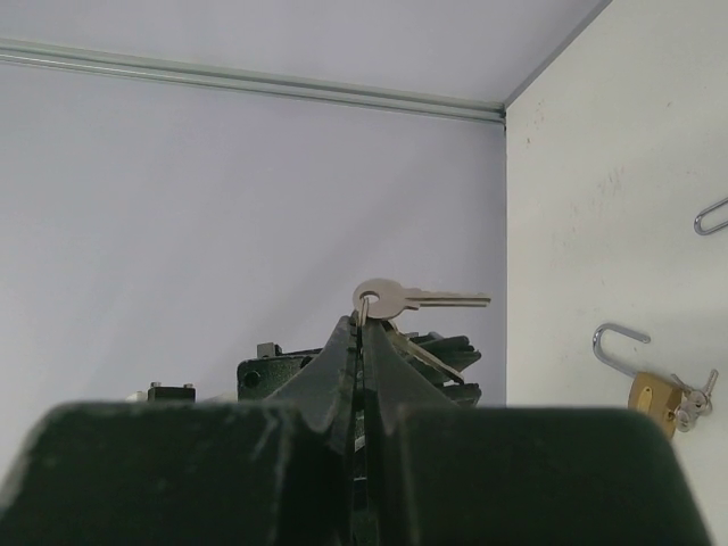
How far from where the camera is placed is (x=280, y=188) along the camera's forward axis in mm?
816

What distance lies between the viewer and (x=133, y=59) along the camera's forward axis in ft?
2.584

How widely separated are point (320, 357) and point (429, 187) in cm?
79.7

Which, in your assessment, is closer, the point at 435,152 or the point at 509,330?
the point at 509,330

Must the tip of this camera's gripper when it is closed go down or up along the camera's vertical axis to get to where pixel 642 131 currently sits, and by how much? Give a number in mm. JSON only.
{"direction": "up", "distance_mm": 179}

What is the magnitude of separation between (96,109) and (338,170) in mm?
444

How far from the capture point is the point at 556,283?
0.628m

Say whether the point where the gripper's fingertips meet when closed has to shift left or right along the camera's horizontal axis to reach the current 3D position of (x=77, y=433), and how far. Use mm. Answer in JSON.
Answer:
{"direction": "left", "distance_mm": 20}

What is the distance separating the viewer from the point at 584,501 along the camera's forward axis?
3.0 centimetres

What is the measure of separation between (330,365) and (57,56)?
3.136ft

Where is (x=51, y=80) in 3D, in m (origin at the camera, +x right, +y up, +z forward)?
(-0.556, 0.347, 0.776)

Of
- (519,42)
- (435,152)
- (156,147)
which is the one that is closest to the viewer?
(519,42)

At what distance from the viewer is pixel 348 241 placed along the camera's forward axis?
32.47 inches

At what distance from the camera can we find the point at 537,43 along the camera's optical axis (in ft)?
2.284

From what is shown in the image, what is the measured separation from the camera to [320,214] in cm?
82.2

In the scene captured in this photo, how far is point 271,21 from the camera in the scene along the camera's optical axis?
2.228ft

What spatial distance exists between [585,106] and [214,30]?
577 mm

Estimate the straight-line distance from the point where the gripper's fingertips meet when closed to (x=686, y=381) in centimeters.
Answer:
40.7

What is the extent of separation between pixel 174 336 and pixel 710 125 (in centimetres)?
77.1

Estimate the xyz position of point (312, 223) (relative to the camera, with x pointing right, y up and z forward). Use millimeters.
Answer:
(-98, 97, 817)

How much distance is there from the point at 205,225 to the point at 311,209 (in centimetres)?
19.0

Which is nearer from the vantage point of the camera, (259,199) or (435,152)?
(259,199)

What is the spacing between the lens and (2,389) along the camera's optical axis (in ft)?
2.299

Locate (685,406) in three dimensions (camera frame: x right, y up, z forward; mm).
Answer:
(295, -120, 404)

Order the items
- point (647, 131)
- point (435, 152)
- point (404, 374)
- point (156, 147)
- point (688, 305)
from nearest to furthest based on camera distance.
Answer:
point (404, 374) < point (688, 305) < point (647, 131) < point (156, 147) < point (435, 152)

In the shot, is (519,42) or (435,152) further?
(435,152)

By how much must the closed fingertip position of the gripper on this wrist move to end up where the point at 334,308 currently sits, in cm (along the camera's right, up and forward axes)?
(-5.4, -4.2, 65.5)
